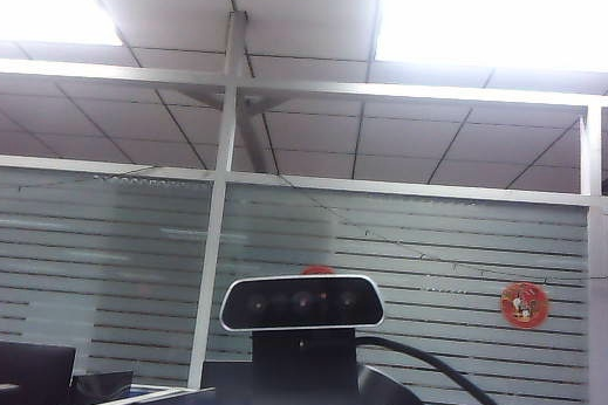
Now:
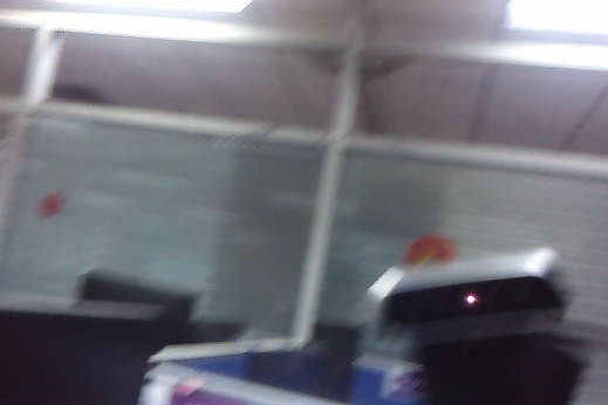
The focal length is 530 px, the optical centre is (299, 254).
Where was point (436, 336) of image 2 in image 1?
moved
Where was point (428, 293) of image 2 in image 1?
moved
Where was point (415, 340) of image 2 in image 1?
moved
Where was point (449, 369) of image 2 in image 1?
moved
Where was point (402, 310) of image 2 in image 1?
moved
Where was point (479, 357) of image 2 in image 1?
moved
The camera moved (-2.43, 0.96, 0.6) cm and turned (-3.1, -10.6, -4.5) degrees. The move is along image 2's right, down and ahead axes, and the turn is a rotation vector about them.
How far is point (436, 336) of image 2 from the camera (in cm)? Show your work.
Same point in image 1: it moved, so can't triangulate
Estimated depth ≈ 22.9 cm
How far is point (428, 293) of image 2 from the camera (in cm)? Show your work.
Same point in image 1: it moved, so can't triangulate
Estimated depth ≈ 22.7 cm
